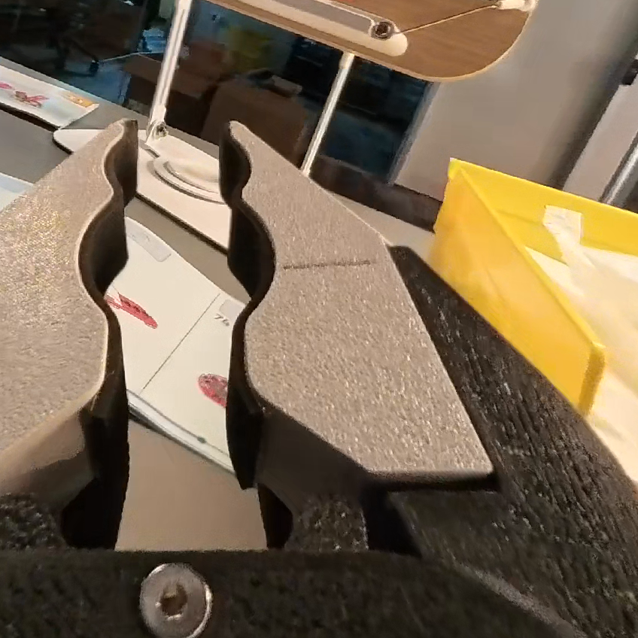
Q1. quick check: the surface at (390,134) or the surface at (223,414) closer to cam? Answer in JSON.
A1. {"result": "surface at (223,414)"}

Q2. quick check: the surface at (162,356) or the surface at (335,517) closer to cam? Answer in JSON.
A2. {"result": "surface at (335,517)"}

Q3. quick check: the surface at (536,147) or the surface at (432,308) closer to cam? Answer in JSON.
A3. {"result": "surface at (432,308)"}

